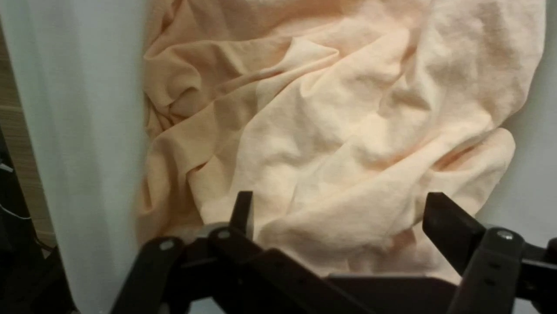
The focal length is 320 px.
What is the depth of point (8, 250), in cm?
197.8
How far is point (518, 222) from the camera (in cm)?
20.1
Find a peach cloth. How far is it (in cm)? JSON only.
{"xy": [331, 104], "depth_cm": 16.7}
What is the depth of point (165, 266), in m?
0.096
